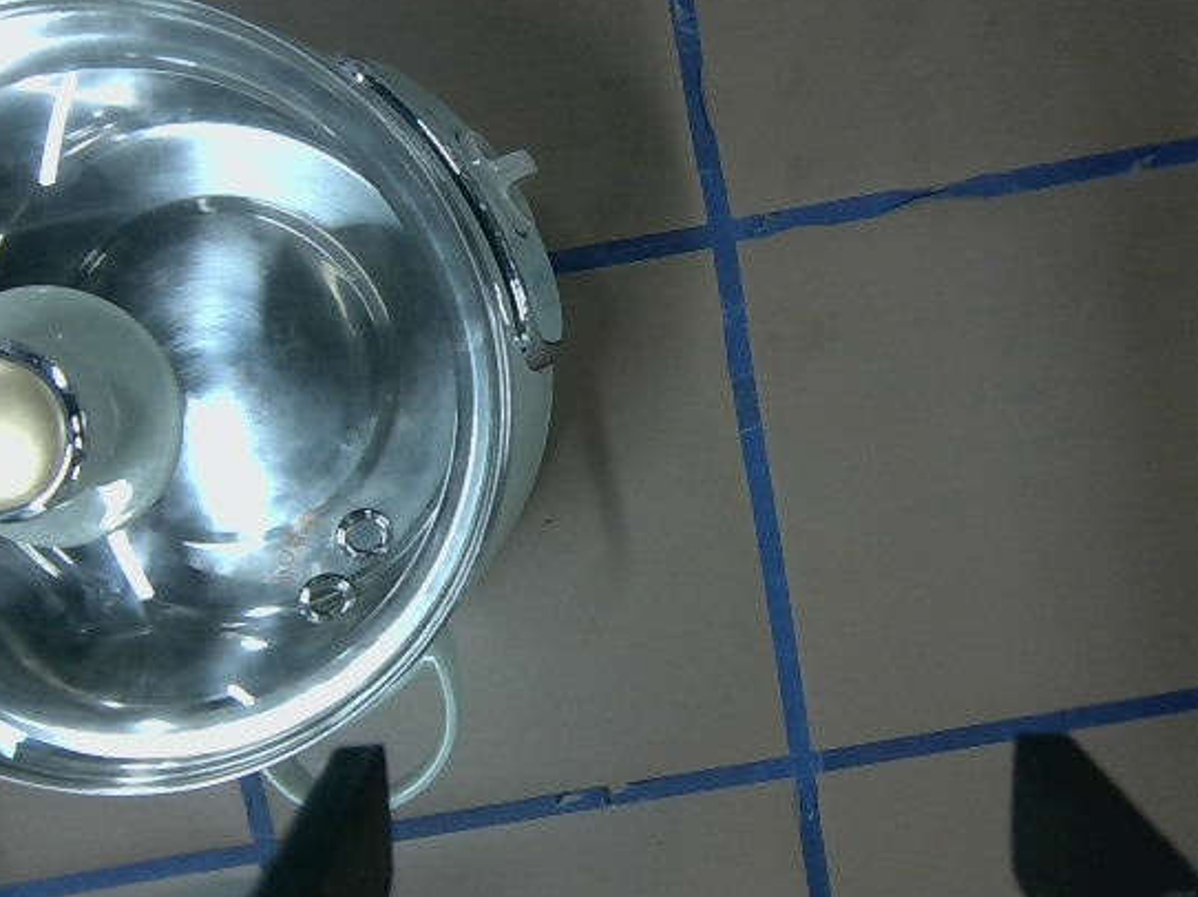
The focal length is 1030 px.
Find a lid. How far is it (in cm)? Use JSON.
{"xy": [149, 610], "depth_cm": 37.0}
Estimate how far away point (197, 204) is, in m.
0.365
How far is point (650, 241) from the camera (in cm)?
42.8
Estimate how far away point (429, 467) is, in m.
0.371
